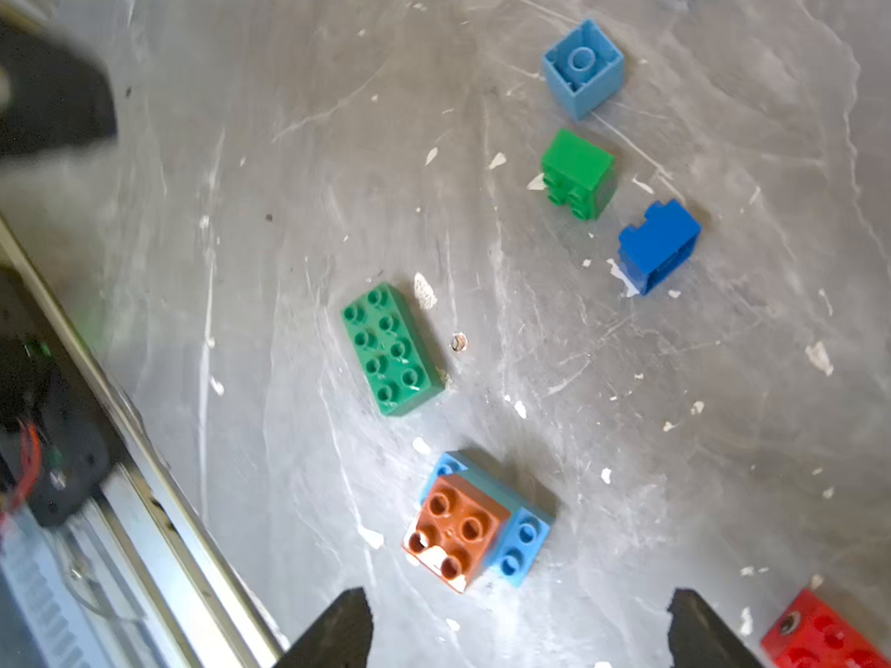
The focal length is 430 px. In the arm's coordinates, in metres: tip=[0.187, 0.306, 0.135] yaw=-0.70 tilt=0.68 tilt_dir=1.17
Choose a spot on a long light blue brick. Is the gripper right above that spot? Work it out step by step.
Long light blue brick: pixel (520, 540)
Spot straight below the gripper: (570, 524)
Offset right in the image ≈ -0.021 m
Offset up in the image ≈ -0.005 m
Image right, in the arm's axes = (cos(yaw), sin(yaw)) = (cos(-0.70), sin(-0.70)) = (0.765, -0.644)
Image up, in the arm's axes = (-sin(yaw), cos(yaw)) = (0.644, 0.765)
Move = offset right × image right + offset up × image up = -0.021 × (0.765, -0.644) + (-0.005) × (0.644, 0.765) = (-0.019, 0.010) m
New position = tip + move = (0.187, 0.306) + (-0.019, 0.010) = (0.168, 0.316) m
Distance to move = √((-0.019)² + 0.010²) = 0.021 m
Lined up (within 0.02 m)? 0.021 ≥ 0.02, so no
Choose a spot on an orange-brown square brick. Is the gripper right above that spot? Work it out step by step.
Orange-brown square brick: pixel (459, 528)
Spot straight below the gripper: (570, 524)
Offset right in the image ≈ -0.042 m
Offset up in the image ≈ 0.002 m
Image right, in the arm's axes = (cos(yaw), sin(yaw)) = (cos(-0.70), sin(-0.70)) = (0.765, -0.644)
Image up, in the arm's axes = (-sin(yaw), cos(yaw)) = (0.644, 0.765)
Move = offset right × image right + offset up × image up = -0.042 × (0.765, -0.644) + 0.002 × (0.644, 0.765) = (-0.031, 0.029) m
New position = tip + move = (0.187, 0.306) + (-0.031, 0.029) = (0.156, 0.335) m
Distance to move = √((-0.031)² + 0.029²) = 0.042 m
Lined up (within 0.02 m)? 0.042 ≥ 0.02, so no
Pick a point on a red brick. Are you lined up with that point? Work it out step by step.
Red brick: pixel (828, 655)
Spot straight below the gripper: (570, 524)
Offset right in the image ≈ 0.104 m
Offset up in the image ≈ -0.042 m
Image right, in the arm's axes = (cos(yaw), sin(yaw)) = (cos(-0.70), sin(-0.70)) = (0.765, -0.644)
Image up, in the arm's axes = (-sin(yaw), cos(yaw)) = (0.644, 0.765)
Move = offset right × image right + offset up × image up = 0.104 × (0.765, -0.644) + (-0.042) × (0.644, 0.765) = (0.053, -0.099) m
New position = tip + move = (0.187, 0.306) + (0.053, -0.099) = (0.240, 0.207) m
Distance to move = √(0.053² + (-0.099)²) = 0.112 m
Lined up (within 0.02 m)? 0.112 ≥ 0.02, so no
